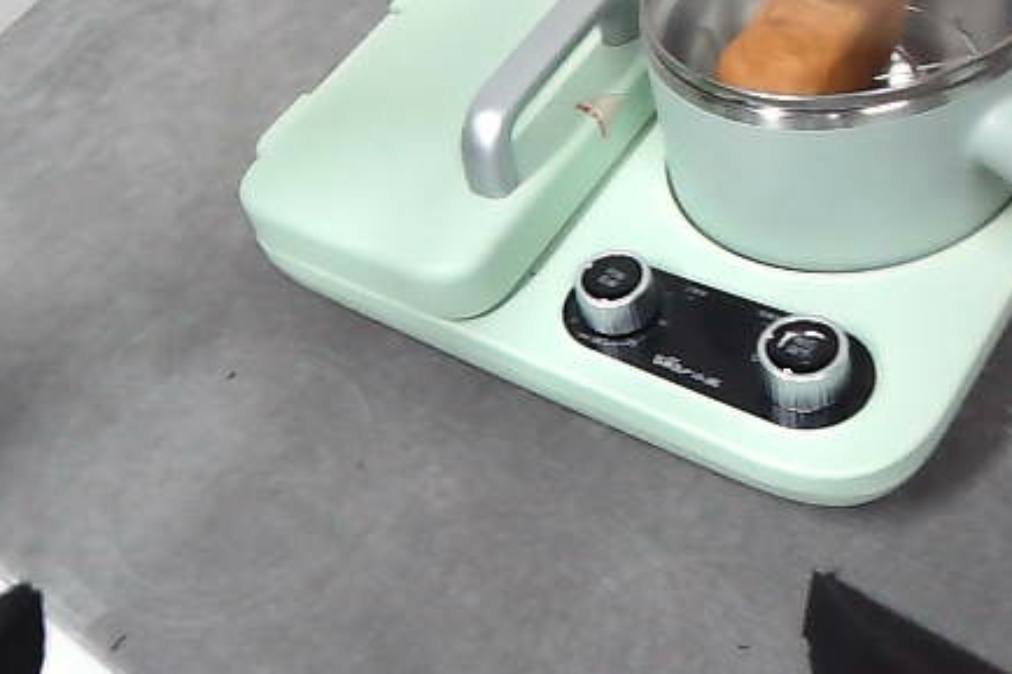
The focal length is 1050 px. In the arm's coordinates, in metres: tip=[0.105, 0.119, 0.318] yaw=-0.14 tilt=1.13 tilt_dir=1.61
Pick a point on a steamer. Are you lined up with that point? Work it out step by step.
Steamer: at (847, 113)
Where the gripper would land if lowered vertically: below the picture
Offset right in the picture: about 0.102 m
Offset up in the picture: about 0.255 m
Picture right, in the arm's axes = (cos(yaw), sin(yaw)) = (cos(-0.14), sin(-0.14)) = (0.990, -0.140)
Picture up, in the arm's axes = (-sin(yaw), cos(yaw)) = (0.140, 0.990)
Move = offset right * picture right + offset up * picture up = 0.102 * (0.990, -0.140) + 0.255 * (0.140, 0.990) = (0.137, 0.238) m
New position = tip + move = (0.105, 0.119) + (0.137, 0.238) = (0.242, 0.357) m
Length of the move = sqrt(0.137^2 + 0.238^2) = 0.275 m
Lined up (within 0.02 m)? 0.275 >= 0.02, so no
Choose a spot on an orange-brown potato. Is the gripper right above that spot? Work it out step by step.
Orange-brown potato: at (810, 33)
Where the gripper would land if lowered vertically: below the picture
Offset right in the picture: about 0.101 m
Offset up in the picture: about 0.306 m
Picture right, in the arm's axes = (cos(yaw), sin(yaw)) = (cos(-0.14), sin(-0.14)) = (0.990, -0.140)
Picture up, in the arm's axes = (-sin(yaw), cos(yaw)) = (0.140, 0.990)
Move = offset right * picture right + offset up * picture up = 0.101 * (0.990, -0.140) + 0.306 * (0.140, 0.990) = (0.143, 0.289) m
New position = tip + move = (0.105, 0.119) + (0.143, 0.289) = (0.248, 0.408) m
Length of the move = sqrt(0.143^2 + 0.289^2) = 0.322 m
Lined up (within 0.02 m)? 0.322 >= 0.02, so no
